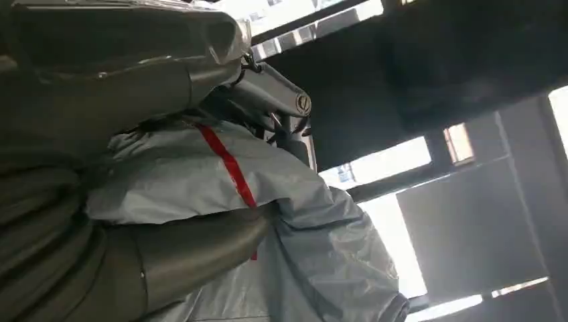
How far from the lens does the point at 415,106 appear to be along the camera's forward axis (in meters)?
0.293

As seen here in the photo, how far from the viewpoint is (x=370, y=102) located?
0.980 ft

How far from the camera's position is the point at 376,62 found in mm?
297

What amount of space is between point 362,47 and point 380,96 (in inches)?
2.18

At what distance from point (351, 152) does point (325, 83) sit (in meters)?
0.079

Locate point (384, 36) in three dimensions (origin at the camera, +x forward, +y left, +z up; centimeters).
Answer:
(29.6, -9.9, 13.1)

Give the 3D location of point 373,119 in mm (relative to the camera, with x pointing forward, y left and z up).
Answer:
(299, -88, 45)

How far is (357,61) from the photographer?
300 millimetres

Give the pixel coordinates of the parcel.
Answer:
(222,182)

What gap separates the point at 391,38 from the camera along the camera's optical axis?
0.295 metres

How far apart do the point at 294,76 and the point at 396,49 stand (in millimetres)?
109

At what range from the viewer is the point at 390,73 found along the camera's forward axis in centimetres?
29.5

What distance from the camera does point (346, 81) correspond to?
0.990 feet

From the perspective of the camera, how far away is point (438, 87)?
290 mm
